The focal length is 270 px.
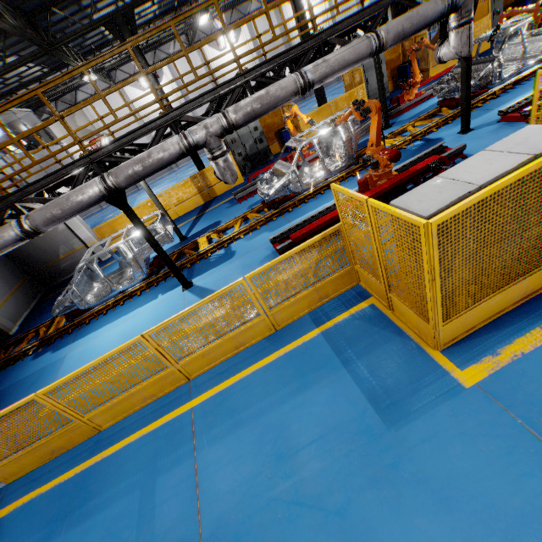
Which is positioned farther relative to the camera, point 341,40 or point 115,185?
point 341,40

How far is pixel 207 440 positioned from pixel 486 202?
200 inches

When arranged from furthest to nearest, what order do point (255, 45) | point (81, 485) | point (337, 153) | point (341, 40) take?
point (255, 45), point (337, 153), point (341, 40), point (81, 485)

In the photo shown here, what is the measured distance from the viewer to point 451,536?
2.62 metres

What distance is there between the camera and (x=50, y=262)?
13602mm

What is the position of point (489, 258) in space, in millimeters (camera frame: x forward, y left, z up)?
(3338, -2686, 151)

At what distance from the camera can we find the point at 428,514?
2795 millimetres

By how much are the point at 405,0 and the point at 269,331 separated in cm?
851

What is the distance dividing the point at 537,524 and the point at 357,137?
367 inches

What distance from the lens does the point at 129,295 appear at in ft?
30.5

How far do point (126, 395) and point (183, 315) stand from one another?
2.03 m

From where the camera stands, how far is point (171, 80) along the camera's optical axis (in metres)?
9.06

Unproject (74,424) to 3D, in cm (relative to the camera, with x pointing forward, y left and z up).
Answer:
(511, 371, -290)

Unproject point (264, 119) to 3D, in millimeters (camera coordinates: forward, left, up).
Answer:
(15508, 363, 8650)

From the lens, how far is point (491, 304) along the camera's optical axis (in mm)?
3842

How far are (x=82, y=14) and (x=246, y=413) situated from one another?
60.2 ft

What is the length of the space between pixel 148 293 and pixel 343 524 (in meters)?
8.13

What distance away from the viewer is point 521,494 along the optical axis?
104 inches

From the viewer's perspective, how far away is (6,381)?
8438 millimetres

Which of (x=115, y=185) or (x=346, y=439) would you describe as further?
(x=115, y=185)

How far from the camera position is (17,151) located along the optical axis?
1400 cm

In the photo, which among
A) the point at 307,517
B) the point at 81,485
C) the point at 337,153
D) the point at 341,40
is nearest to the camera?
the point at 307,517

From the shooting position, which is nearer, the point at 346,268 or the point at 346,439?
the point at 346,439
